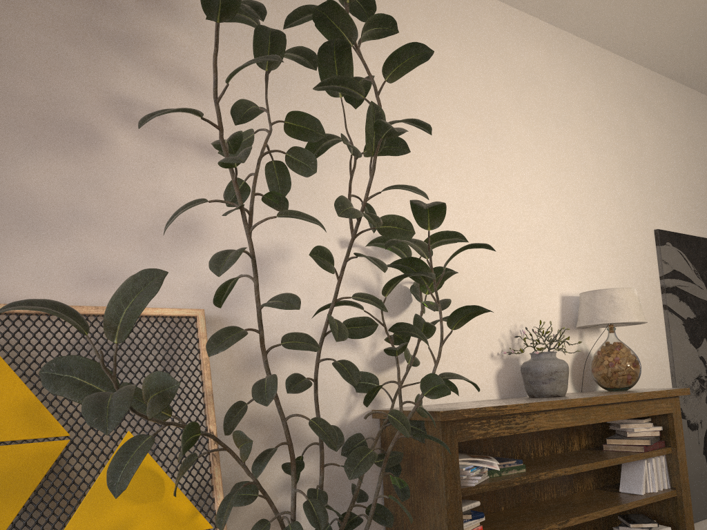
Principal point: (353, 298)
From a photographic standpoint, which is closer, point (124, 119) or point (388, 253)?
point (124, 119)

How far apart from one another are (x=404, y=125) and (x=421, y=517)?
74.4 inches

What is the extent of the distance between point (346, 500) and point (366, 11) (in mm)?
2044

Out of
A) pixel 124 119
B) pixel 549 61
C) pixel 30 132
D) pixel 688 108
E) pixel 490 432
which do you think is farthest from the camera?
pixel 688 108

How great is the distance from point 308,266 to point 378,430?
0.81 meters

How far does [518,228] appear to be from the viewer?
11.6 feet

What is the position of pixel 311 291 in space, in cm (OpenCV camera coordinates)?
(-18, -3, 267)

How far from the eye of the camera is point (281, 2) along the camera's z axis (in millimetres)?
2789

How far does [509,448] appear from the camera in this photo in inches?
125

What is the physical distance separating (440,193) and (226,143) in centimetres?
165

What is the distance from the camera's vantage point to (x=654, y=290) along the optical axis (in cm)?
428

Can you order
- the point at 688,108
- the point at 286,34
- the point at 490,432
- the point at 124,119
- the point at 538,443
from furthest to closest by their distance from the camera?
the point at 688,108 → the point at 538,443 → the point at 286,34 → the point at 490,432 → the point at 124,119

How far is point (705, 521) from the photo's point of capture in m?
4.26

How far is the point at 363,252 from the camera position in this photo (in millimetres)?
2865

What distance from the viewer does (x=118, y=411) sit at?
1.42m

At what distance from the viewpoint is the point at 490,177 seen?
3.45 meters

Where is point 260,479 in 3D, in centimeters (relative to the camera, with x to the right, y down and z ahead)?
(-37, 72, 242)

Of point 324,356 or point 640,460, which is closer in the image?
point 324,356

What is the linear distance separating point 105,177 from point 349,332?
1.06m

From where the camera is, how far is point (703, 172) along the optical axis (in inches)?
195

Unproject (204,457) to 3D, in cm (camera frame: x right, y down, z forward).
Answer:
(-52, 55, 212)

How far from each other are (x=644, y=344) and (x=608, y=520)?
4.01ft

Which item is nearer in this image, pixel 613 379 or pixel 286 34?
pixel 286 34
